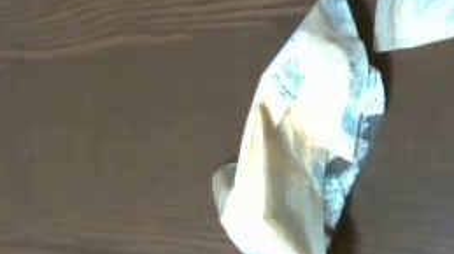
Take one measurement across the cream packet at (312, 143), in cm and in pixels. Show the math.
Real span: about 8.7 cm
Opposite edges: (246, 127), (366, 156)
Span in the image = sqrt((366 - 246)^2 + (156 - 127)^2) = 123 px
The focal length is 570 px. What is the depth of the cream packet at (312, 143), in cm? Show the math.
Depth = focal length * real span / span in the image = 570 * 8.7 / 123 = 40.3 cm
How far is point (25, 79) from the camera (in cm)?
58.2
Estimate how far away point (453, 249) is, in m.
0.378
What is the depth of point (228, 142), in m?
0.463
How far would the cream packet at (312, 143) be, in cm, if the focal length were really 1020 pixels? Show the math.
Depth = focal length * real span / span in the image = 1020 * 8.7 / 123 = 72.1 cm
